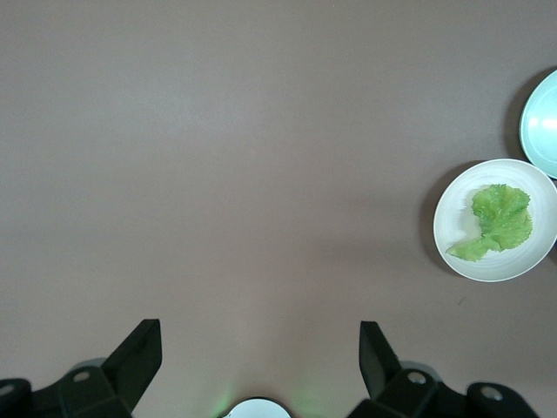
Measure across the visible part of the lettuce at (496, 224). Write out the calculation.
Actual size: about 14.2 cm
Endpoints: (480, 259), (515, 188)
Size in pixels = sqrt((515 - 480)^2 + (259 - 188)^2) = 79 px
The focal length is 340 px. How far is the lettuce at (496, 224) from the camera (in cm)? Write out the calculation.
Depth = focal length * actual size / size in pixels = 340 * 14.2 / 79 = 61.1 cm
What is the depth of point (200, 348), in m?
0.69
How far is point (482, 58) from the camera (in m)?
0.57
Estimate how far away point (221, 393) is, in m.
0.71
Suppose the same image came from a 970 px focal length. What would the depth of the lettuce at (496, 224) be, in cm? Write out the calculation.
Depth = focal length * actual size / size in pixels = 970 * 14.2 / 79 = 174.4 cm
